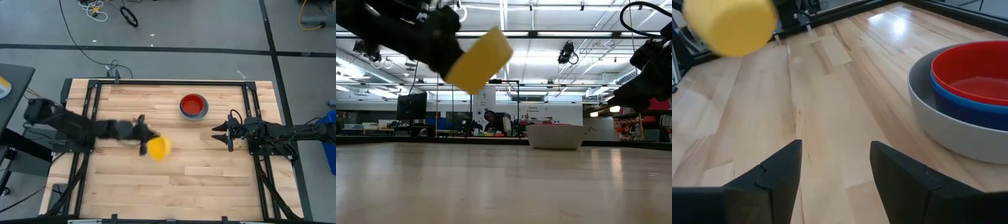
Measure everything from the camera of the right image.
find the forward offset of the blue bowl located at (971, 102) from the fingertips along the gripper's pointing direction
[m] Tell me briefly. 0.064m in the pointing direction.
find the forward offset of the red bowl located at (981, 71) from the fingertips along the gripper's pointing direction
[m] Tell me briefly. 0.140m in the pointing direction.
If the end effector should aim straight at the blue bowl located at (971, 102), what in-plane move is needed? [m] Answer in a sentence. The move is 0.116m right and 0.005m up.
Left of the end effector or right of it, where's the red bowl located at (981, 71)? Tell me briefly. Hmm, right.
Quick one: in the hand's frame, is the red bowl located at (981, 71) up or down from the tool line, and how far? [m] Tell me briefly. Should be 0.019m up.
